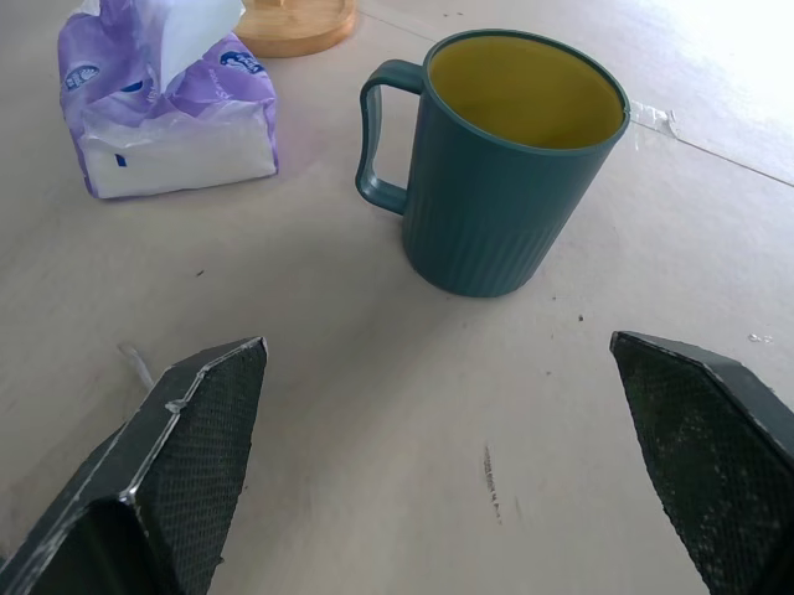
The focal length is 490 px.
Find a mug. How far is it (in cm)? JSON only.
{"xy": [525, 149], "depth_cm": 16.4}
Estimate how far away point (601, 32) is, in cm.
40.5
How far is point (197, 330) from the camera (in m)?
0.206
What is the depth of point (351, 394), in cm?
19.6
